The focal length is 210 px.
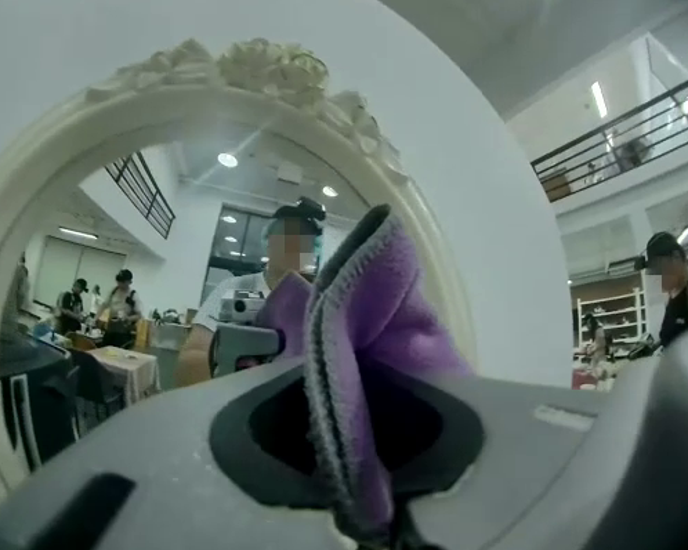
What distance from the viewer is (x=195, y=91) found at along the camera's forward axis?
10.8 centimetres

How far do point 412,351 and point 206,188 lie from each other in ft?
22.080

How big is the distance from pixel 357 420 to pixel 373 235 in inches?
2.95

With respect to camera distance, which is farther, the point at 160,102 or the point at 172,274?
the point at 172,274

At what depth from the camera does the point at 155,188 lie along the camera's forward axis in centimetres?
325.9

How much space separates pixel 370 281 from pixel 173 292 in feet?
19.495

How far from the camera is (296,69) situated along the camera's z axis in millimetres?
129

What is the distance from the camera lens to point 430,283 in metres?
0.196

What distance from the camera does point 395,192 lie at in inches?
7.21

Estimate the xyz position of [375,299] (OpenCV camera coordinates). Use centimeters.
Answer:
(1.5, 1.1, 9.8)

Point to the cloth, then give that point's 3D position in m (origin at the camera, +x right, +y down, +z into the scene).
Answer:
(369,347), at (0.014, 0.039, 0.109)

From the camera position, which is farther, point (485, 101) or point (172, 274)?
point (172, 274)

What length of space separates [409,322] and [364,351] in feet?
0.095

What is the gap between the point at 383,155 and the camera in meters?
0.177

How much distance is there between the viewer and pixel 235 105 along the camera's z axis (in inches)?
5.19

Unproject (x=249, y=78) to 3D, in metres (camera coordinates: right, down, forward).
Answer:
(-0.078, -0.165, 0.121)

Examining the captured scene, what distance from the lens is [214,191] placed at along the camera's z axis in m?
5.089

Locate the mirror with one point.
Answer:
[108,290]

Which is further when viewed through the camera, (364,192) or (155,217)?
(155,217)
